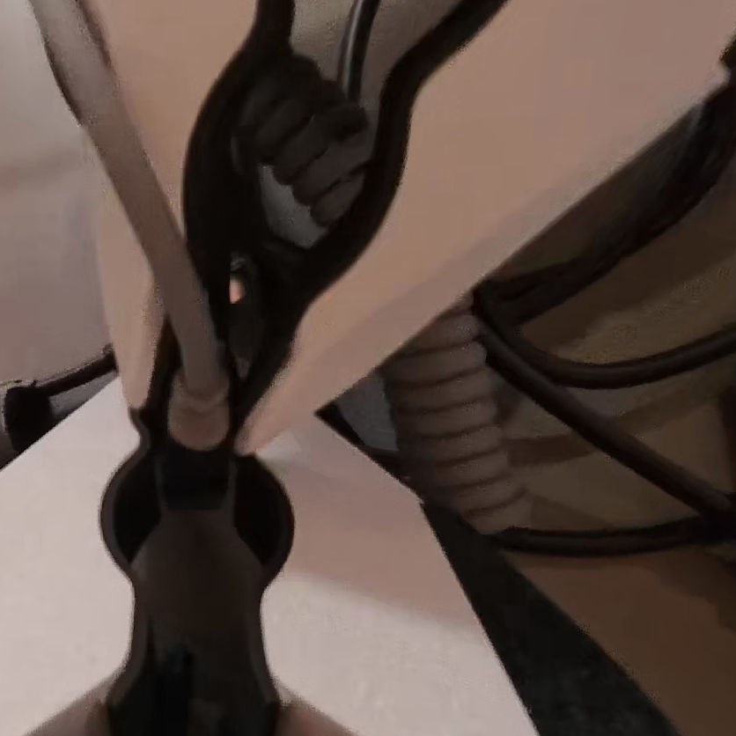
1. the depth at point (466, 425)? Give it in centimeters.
12.8 cm
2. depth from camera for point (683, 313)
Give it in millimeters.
168 mm
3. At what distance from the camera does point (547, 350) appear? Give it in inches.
6.4 in
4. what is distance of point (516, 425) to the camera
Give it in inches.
6.1 in
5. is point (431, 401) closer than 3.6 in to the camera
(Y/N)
N
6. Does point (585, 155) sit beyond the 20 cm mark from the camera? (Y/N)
N
